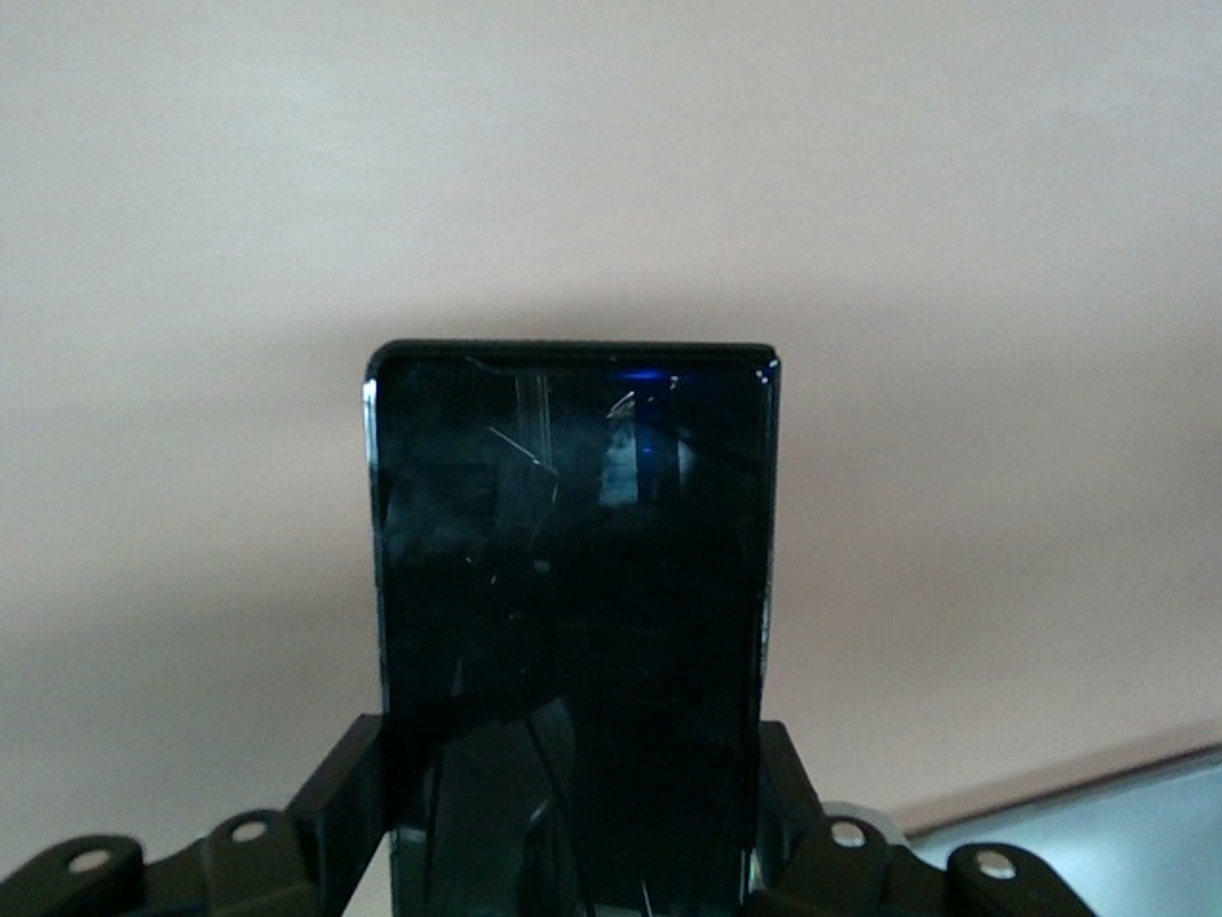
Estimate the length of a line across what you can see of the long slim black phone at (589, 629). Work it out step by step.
True size ~ 6.8 cm
Endpoints: (382, 629), (764, 629)
Apparent size = 764 - 382 = 382 px
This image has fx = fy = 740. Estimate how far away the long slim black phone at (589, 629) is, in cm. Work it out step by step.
Depth = focal length * true size / apparent size = 740 * 6.8 / 382 = 13.2 cm
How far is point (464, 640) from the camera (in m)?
0.131
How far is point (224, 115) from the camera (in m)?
0.216
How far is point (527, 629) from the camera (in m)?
0.129
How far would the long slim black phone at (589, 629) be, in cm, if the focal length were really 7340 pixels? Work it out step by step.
Depth = focal length * true size / apparent size = 7340 * 6.8 / 382 = 130.7 cm
